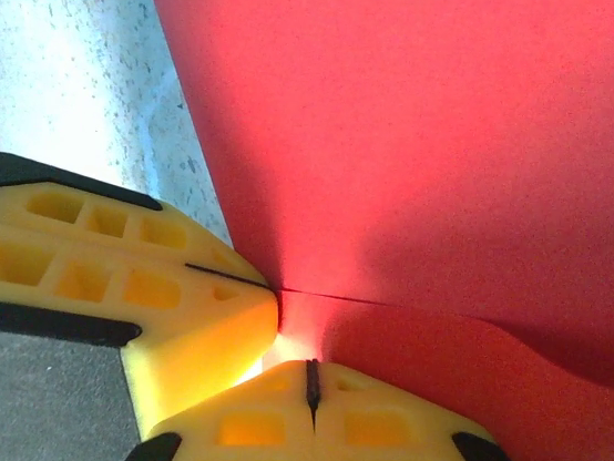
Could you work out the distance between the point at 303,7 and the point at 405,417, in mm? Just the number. 68
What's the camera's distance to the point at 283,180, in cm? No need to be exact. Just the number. 9
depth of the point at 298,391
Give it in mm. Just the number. 75
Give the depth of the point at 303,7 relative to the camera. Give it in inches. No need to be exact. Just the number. 3
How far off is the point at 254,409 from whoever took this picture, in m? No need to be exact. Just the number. 0.07
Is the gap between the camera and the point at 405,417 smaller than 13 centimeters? yes
